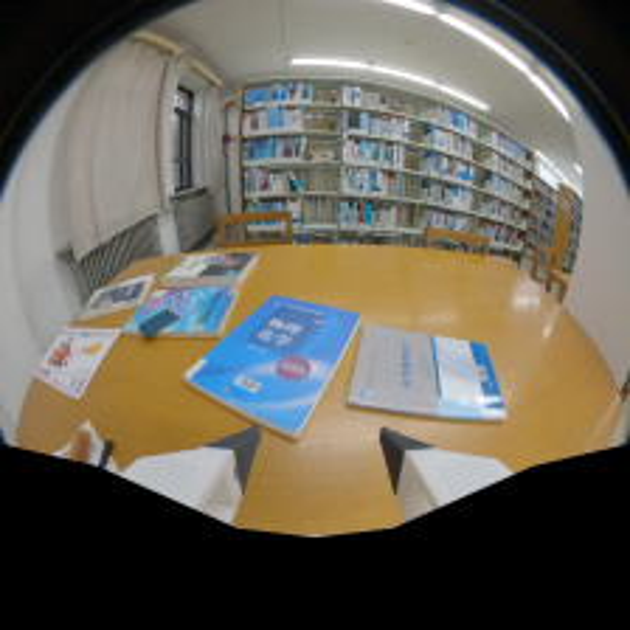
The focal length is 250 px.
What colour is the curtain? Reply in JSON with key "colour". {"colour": "off-white"}
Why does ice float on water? Ice floats because it is less dense than liquid water.
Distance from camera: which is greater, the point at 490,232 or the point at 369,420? The point at 490,232
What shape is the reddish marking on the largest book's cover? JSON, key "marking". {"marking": "circle"}
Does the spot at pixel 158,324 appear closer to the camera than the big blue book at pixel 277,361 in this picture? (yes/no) No
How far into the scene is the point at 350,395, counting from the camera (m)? Approximately 0.333 m
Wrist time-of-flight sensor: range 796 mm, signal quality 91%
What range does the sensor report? The sensor reports a range of 796 mm.
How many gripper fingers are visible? Two fingers
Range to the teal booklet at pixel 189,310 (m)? Approximately 0.497 m
